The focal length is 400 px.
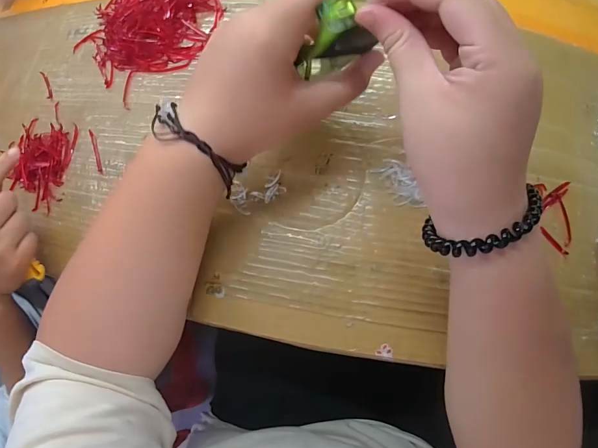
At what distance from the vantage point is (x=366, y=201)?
0.301 m

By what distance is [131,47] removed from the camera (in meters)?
0.343

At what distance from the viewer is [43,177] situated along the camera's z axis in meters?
0.326

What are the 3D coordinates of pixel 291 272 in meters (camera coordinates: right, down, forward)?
(-0.005, 0.036, 0.294)

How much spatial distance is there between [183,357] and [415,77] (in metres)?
0.783

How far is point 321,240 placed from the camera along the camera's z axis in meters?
0.297

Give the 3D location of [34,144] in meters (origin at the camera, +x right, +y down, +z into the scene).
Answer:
(-0.262, -0.079, 0.330)

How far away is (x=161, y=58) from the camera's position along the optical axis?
343mm

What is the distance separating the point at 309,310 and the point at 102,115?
264 millimetres

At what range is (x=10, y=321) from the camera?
29.0cm

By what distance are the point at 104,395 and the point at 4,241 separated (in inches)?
5.78

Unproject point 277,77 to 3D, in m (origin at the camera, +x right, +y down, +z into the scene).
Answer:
(-0.011, -0.079, 0.204)

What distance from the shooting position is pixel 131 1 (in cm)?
34.8

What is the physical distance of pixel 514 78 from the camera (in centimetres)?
13.4

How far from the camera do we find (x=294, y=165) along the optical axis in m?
0.310
